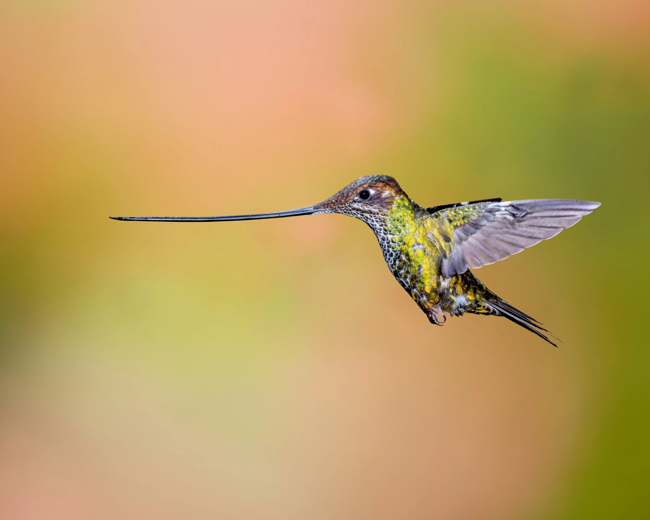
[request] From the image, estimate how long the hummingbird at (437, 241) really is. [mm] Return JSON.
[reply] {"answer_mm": 220}
